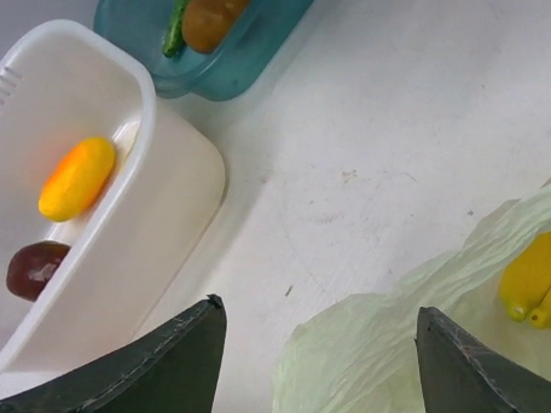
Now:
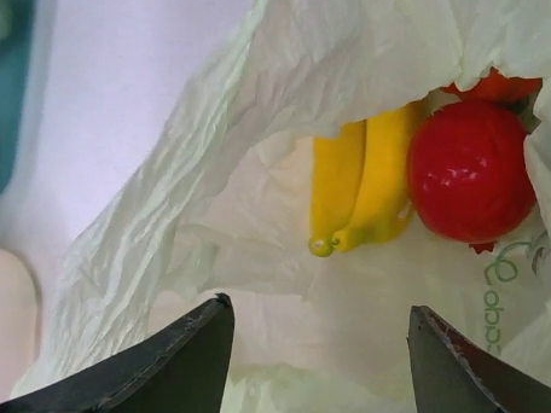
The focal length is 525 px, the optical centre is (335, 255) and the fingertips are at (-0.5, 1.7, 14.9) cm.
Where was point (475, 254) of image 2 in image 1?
out of view
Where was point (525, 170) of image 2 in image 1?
out of view
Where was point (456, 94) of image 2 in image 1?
out of view
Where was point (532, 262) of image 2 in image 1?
out of view
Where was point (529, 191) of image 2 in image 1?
out of view
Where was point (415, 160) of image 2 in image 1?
out of view
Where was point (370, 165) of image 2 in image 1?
out of view
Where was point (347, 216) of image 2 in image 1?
[540, 296]
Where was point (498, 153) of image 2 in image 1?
out of view
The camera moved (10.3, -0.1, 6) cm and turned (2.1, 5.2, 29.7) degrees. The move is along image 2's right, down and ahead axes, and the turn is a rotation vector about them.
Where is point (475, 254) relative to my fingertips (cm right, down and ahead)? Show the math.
Match in image 1: out of view, so can't triangulate
Estimated depth ≈ 32.2 cm
Right of the camera = (x - centre x) · depth / focal length = (475 - 335) · 32.2 / 525 = 8.6 cm
Down from the camera = (y - centre y) · depth / focal length = (254 - 255) · 32.2 / 525 = -0.1 cm
From the fingertips = (right, down, depth) - fingertips = (8.6, -0.1, 32.2) - (-0.5, 1.7, 14.9) = (9.1, -1.8, 17.3) cm
Between the fingers? no
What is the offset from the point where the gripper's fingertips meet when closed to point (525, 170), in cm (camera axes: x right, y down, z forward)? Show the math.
Match in image 1: out of view, so can't triangulate
Estimated depth ≈ 26.3 cm
Right of the camera = (x - centre x) · depth / focal length = (525 - 335) · 26.3 / 525 = 9.5 cm
Down from the camera = (y - centre y) · depth / focal length = (170 - 255) · 26.3 / 525 = -4.3 cm
From the fingertips = (right, down, depth) - fingertips = (9.5, -4.3, 26.3) - (-0.5, 1.7, 14.9) = (10.0, -6.0, 11.4) cm
Between the fingers? no
